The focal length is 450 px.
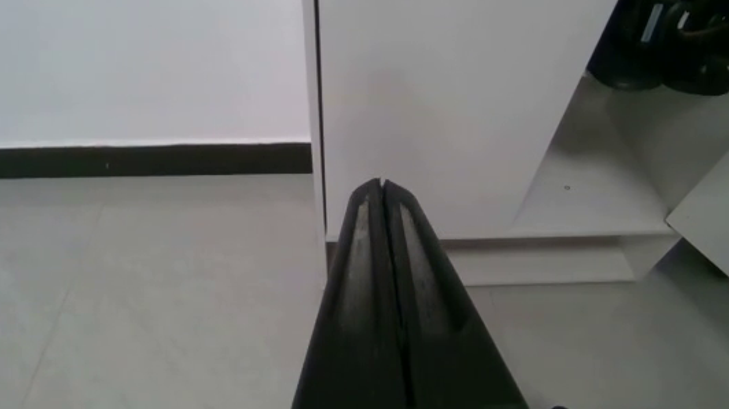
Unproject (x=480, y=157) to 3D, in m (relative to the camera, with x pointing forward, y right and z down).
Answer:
(0.519, 0.131, -0.053)

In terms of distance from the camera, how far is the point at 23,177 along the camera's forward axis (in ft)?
2.69

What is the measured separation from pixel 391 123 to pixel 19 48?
611 mm

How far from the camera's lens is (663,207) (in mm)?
683

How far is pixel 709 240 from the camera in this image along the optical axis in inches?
24.19

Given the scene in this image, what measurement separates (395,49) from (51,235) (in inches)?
27.83

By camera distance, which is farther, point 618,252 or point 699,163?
point 618,252

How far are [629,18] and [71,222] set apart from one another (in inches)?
35.31

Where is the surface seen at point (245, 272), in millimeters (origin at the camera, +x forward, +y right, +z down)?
(737, -202, 115)

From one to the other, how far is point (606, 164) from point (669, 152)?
85 mm

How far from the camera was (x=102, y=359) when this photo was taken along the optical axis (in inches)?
24.83

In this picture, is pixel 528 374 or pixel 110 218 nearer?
pixel 528 374

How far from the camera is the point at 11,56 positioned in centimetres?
66.5

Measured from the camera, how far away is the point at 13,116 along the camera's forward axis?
2.428 ft

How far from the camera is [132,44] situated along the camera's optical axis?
26.39 inches

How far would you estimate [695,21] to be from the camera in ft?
1.50

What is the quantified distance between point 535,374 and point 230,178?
0.63 metres

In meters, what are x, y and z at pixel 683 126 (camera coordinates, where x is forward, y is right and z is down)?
(0.648, 0.451, -0.111)

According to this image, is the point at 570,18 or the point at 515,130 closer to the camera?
the point at 570,18

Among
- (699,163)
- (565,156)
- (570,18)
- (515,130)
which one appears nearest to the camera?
(570,18)

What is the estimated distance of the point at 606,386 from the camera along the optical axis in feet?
2.17

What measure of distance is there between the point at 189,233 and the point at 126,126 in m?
0.22

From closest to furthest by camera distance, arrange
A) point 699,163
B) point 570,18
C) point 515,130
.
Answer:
point 570,18
point 515,130
point 699,163
